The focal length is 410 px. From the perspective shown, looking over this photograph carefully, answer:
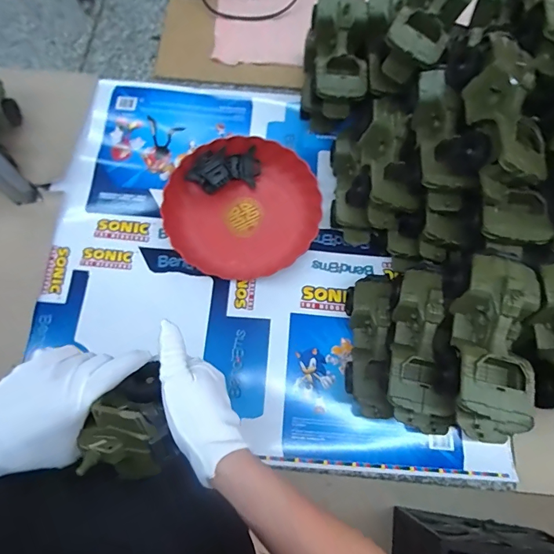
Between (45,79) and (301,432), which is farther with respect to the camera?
(45,79)

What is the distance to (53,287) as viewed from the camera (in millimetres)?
624

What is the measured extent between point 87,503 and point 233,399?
261 millimetres

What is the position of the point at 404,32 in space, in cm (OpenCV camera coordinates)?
(17.0, -32.7, 54.3)

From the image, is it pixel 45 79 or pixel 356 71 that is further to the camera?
pixel 45 79

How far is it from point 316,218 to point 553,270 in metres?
0.319

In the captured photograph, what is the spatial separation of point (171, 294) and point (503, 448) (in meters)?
0.532

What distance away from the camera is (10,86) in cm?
72.9

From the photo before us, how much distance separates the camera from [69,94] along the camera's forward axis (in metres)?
0.765

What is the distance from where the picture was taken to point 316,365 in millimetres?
606

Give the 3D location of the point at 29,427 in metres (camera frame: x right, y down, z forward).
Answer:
(-0.196, 0.120, 0.322)

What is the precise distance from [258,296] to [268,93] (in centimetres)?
38.7

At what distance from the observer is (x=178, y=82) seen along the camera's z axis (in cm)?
75.0

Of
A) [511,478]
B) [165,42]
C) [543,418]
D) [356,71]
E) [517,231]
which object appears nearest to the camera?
[517,231]

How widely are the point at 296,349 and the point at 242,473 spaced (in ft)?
1.012

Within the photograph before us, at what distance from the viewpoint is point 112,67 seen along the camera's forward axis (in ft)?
2.479

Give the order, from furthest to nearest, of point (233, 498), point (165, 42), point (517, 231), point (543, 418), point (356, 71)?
point (165, 42), point (543, 418), point (356, 71), point (517, 231), point (233, 498)

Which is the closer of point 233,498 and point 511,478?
point 233,498

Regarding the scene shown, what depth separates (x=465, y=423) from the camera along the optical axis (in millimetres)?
434

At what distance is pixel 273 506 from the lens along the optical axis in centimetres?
30.2

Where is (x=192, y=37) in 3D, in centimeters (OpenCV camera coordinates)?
(-15.8, -45.0, 76.3)

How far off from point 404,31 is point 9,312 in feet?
2.311

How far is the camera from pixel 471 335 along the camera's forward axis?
1.512 ft
